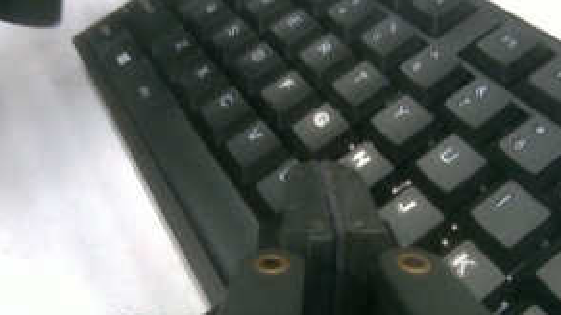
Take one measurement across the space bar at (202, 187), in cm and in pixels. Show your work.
Physical span ≈ 1.7 cm
Edge pixels: (179, 201), (225, 174)
Span in the image = √((225 − 179)² + (201 − 174)²) = 53 px
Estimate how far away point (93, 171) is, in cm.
16.4
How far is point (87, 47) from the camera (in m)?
0.181
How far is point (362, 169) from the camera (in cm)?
11.6
